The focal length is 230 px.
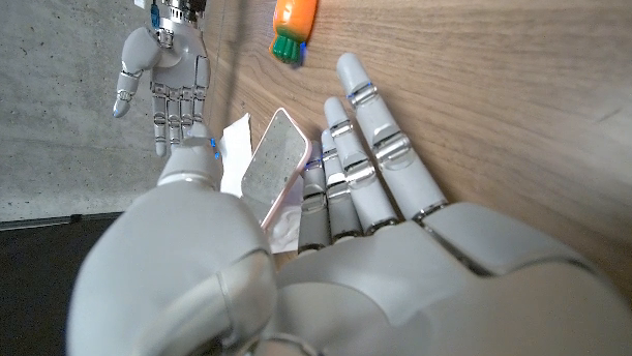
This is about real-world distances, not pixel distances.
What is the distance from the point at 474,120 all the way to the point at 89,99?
927 millimetres

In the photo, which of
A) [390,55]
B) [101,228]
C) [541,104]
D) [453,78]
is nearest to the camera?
[541,104]

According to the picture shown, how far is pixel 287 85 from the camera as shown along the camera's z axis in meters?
0.287

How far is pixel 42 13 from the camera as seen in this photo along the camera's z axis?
543mm

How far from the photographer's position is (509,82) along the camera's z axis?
0.113 m

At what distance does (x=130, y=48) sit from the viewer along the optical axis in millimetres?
317

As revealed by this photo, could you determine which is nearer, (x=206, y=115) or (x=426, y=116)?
(x=426, y=116)

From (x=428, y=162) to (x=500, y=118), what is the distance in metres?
0.039

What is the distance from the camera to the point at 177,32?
0.362m

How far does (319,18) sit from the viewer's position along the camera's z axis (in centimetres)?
23.9

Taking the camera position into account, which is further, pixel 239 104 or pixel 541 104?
pixel 239 104

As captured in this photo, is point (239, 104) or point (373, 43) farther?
point (239, 104)

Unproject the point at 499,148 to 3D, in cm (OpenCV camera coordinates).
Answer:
(8.9, -1.3, 11.5)

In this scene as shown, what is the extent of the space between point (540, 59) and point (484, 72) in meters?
0.021

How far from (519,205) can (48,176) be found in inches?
42.02

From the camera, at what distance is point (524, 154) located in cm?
10.8

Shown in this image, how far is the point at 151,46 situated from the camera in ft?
1.074

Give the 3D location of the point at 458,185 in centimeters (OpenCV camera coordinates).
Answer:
(7.8, 0.4, 12.9)

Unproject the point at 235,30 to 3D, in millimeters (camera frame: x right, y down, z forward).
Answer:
(-167, -278, 473)

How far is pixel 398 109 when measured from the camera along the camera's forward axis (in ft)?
0.526

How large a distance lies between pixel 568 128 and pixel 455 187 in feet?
0.156

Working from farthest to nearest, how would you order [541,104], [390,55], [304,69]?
[304,69] → [390,55] → [541,104]

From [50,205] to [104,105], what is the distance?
0.351 meters
